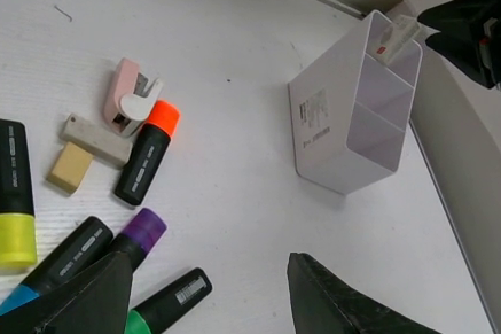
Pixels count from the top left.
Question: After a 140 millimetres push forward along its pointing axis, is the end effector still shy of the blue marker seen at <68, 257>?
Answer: no

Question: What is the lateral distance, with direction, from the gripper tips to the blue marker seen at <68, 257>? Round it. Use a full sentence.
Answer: The sideways correction needed to align the end effector with the blue marker seen at <68, 257> is 10 centimetres to the left.

